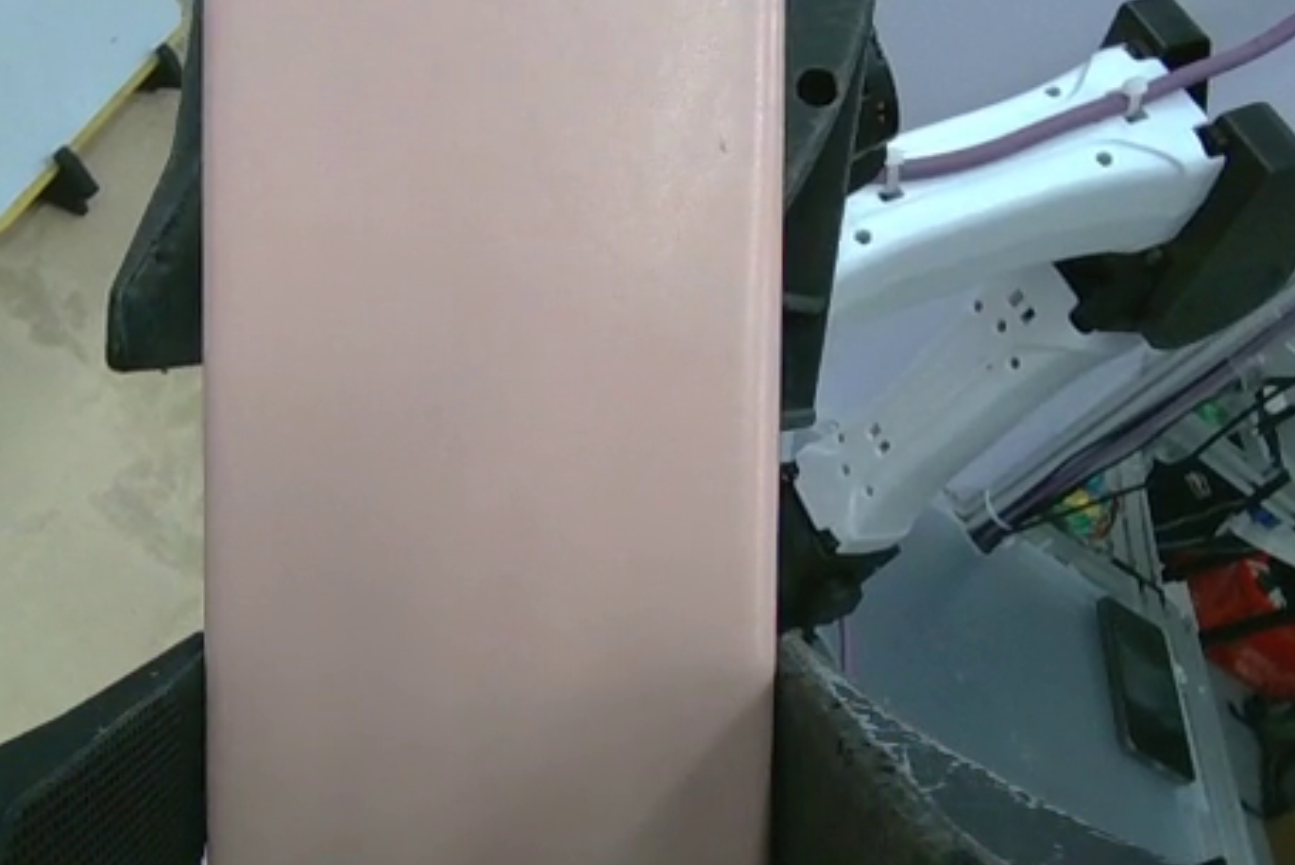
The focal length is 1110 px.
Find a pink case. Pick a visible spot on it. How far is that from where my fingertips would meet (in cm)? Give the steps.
Where the fingertips would meet: at (497, 663), depth ≈ 14.8 cm
Pink case: at (497, 7), depth ≈ 12.4 cm
Ahead = object depth − fingertip depth = 12.4 − 14.8 = -2.4 cm
Right of the fingertips ≈ 0.1 cm
Down from the fingertips ≈ -7.8 cm
Total distance = √(ahead² + right² + down²) = √((-2.4)² + 0.1² + (-7.8)²) = 8.2 cm
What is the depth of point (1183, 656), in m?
1.020
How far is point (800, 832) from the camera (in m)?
0.124
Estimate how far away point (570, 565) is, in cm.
12.5
